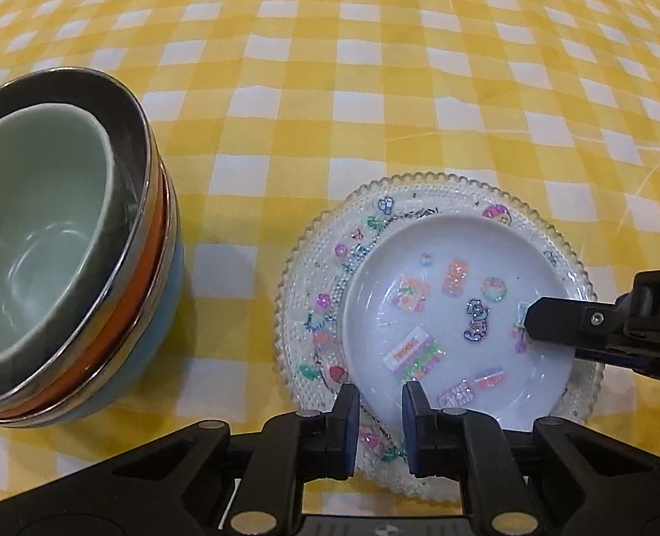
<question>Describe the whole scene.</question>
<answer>A yellow and white checked cloth covers the surface, with a stack of differently coloured bowls on the left. To the right, a smooth white dish decorated with small colourful pictures sits on a clear, textured plate with a beaded rim. Black gripper parts reach in from the bottom, and another black gripper-like part touches the dish from the right.</answer>
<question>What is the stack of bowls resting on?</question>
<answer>The stack of bowls is resting on a yellow and white checked tablecloth.</answer>
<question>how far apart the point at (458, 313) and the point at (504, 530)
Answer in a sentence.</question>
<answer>The segment joining the point at (458, 313) and the point at (504, 530) has a length of 12.6 cm.</answer>
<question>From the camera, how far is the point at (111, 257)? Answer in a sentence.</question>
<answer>The picture puts the point at (111, 257) at a depth of 10.9 cm.</answer>
